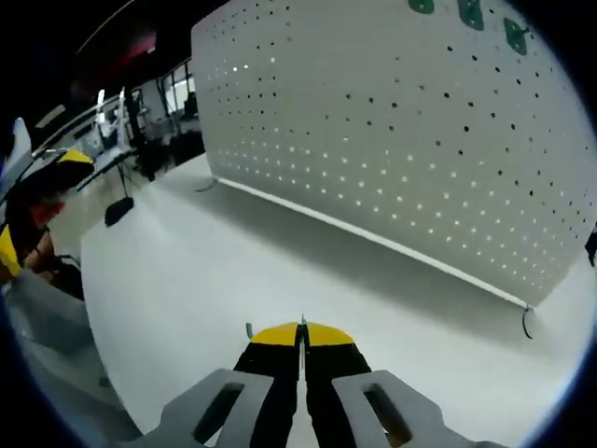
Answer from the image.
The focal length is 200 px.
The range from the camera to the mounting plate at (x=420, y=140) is 6.2 in.
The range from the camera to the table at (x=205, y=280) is 8.7 in.
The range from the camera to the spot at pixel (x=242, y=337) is 6.7 in.
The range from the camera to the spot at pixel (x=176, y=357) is 5.6 in.
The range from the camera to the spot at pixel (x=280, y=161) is 11.1 in.
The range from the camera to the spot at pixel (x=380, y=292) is 8.1 in.
